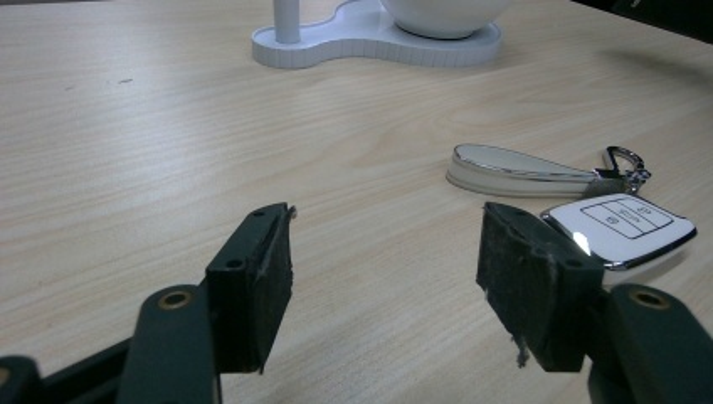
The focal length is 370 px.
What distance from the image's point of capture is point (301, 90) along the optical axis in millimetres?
261

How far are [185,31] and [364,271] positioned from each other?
30.1cm

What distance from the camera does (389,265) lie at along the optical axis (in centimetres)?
15.1

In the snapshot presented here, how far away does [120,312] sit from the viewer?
126 millimetres

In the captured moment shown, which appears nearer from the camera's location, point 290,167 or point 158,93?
point 290,167

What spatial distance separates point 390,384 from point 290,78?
226mm

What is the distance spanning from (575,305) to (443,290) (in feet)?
0.259

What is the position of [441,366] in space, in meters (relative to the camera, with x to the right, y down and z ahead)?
(0.029, 0.055, 0.121)

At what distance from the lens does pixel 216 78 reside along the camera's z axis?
264 millimetres

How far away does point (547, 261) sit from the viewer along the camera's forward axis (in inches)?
2.73

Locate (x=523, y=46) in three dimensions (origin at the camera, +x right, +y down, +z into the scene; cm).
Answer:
(17.0, -15.6, 36.3)

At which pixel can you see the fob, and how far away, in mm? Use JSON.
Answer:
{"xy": [621, 228], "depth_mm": 154}

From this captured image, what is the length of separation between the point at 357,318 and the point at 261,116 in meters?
0.149

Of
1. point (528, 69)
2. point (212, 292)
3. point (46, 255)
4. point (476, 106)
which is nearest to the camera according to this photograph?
point (212, 292)

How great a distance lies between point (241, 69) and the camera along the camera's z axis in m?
0.277

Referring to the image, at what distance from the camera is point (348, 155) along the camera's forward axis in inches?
8.15

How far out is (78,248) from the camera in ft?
0.477

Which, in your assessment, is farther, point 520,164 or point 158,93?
point 158,93
